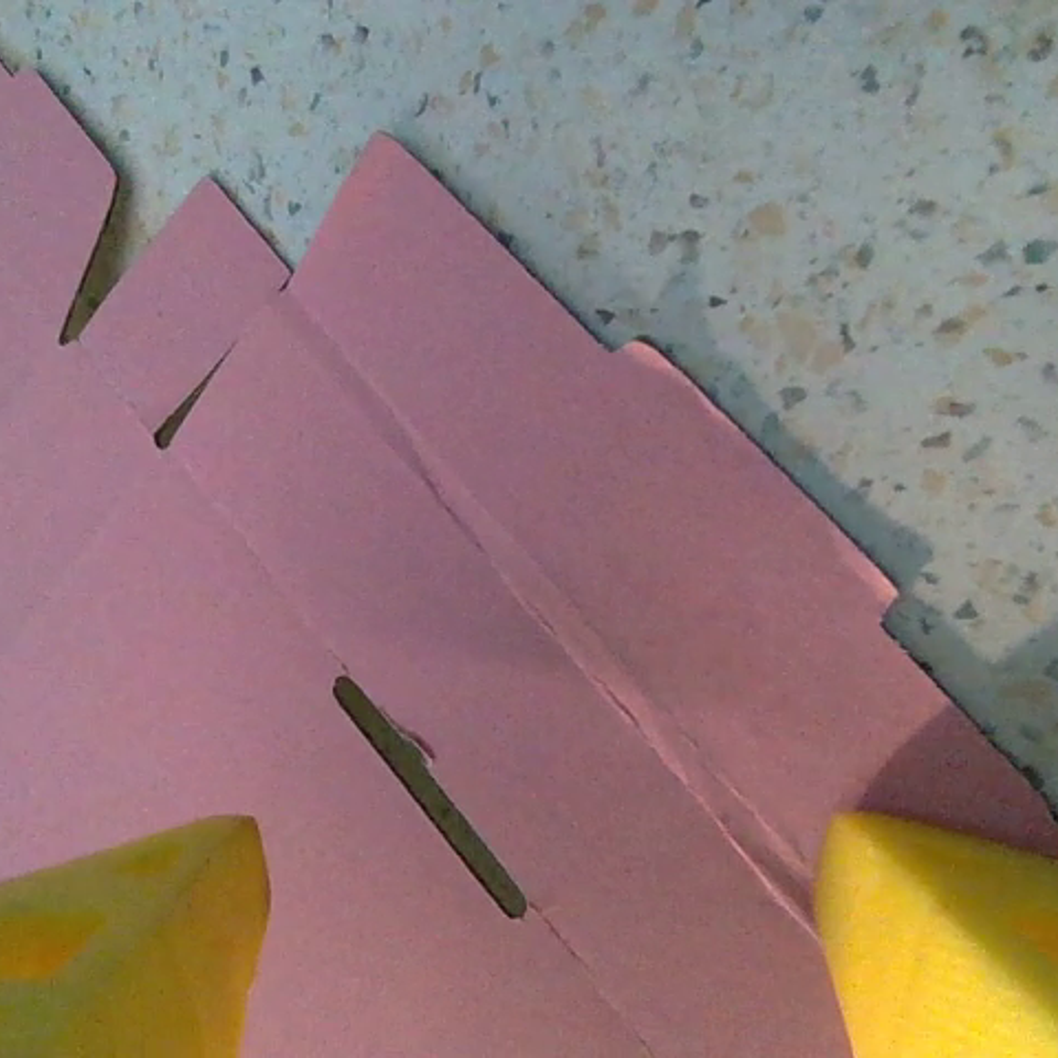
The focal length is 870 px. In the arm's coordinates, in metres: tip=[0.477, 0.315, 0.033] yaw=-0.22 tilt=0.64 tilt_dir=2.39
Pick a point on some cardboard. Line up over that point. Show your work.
Cardboard: at (479, 512)
Where the gripper would land: (619, 795)
Error right in the image ≈ -0.020 m
Error up in the image ≈ 0.034 m
Image right, in the arm's axes = (cos(yaw), sin(yaw)) = (cos(-0.22), sin(-0.22)) = (0.976, -0.218)
Image up, in the arm's axes = (-sin(yaw), cos(yaw)) = (0.218, 0.976)
Move = error right × image right + error up × image up = -0.020 × (0.976, -0.218) + 0.034 × (0.218, 0.976) = (-0.012, 0.038) m
Goal = tip + move = (0.477, 0.315) + (-0.012, 0.038) = (0.465, 0.353) m
Length of the move = √((-0.012)² + 0.038²) = 0.040 m
Already lined up (within 0.02 m)? 0.040 ≥ 0.02, so no
